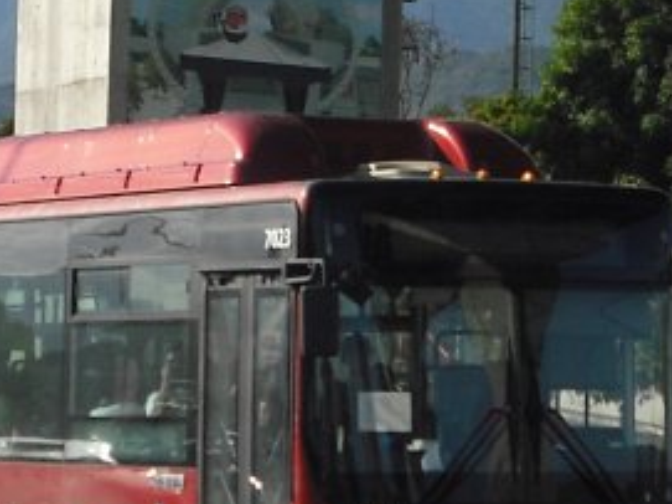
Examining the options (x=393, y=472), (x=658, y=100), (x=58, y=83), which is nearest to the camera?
(x=393, y=472)

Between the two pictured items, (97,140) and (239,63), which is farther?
(239,63)

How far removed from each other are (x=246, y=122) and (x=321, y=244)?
134cm

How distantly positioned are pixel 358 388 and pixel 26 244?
3298mm

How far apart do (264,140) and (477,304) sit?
168 cm

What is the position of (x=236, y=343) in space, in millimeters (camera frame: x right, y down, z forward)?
(-545, 504, 16064)

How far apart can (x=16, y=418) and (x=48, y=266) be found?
0.97m

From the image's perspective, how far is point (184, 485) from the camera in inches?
641

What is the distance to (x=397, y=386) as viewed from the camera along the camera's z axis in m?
15.5

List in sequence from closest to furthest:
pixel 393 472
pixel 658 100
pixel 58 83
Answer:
pixel 393 472 → pixel 58 83 → pixel 658 100

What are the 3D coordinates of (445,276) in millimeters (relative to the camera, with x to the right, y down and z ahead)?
(584, 134, 15727)

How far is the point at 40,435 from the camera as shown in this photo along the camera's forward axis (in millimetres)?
17593

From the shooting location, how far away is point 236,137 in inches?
654

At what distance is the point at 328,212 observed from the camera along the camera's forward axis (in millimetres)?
15627

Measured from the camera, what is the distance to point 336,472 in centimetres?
1538

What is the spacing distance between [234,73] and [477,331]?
12551mm

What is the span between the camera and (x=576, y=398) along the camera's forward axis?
1588 cm

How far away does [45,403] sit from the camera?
17.6 meters

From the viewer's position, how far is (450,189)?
15.9 m

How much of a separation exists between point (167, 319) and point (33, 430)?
5.03ft

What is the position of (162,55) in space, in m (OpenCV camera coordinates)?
(-1.62, -1.82, 27.24)

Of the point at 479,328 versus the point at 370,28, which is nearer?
the point at 479,328

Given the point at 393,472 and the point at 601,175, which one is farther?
the point at 601,175
